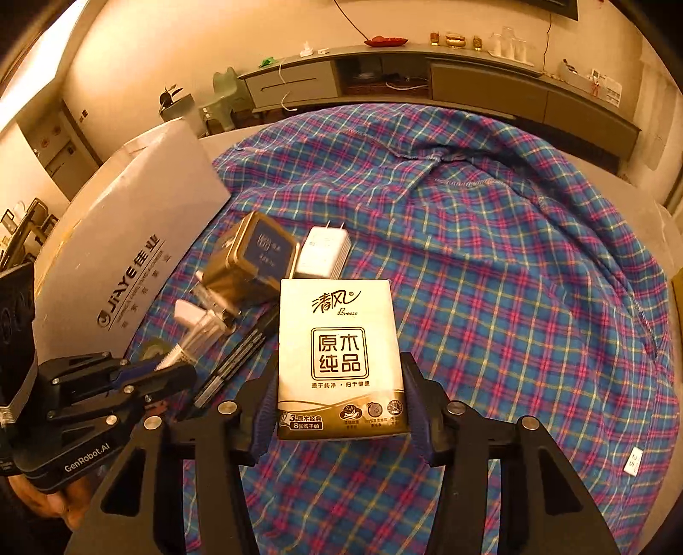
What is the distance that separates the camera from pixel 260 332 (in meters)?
0.175

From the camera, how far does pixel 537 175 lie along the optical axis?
0.570ft

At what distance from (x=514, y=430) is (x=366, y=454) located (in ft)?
0.281

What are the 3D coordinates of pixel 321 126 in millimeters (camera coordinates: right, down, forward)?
(-28, -229, 316)

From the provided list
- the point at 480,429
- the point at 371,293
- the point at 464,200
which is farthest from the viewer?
the point at 464,200

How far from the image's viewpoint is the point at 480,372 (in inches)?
5.52

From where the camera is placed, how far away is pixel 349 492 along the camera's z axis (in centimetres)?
11.6

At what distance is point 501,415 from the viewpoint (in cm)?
12.3

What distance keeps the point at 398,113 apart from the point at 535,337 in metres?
0.254

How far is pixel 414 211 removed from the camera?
7.95 inches

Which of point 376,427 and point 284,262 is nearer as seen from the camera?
point 376,427

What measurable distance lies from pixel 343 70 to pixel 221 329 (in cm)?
151.9

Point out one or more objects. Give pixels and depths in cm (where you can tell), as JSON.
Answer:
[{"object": "gold tin", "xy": [252, 261], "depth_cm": 15.3}, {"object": "white charger plug", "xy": [323, 253], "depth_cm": 18.6}, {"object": "plaid cloth", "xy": [512, 299], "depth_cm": 15.7}, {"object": "long low cabinet", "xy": [470, 77]}, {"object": "tissue pack", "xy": [340, 359], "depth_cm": 10.3}]

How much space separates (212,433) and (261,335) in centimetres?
11.4

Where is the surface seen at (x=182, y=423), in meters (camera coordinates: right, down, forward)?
(-0.055, 0.046, 0.069)

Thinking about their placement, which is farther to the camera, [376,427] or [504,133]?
[504,133]

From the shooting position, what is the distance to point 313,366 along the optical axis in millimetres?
101

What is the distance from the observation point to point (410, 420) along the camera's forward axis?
9.0cm
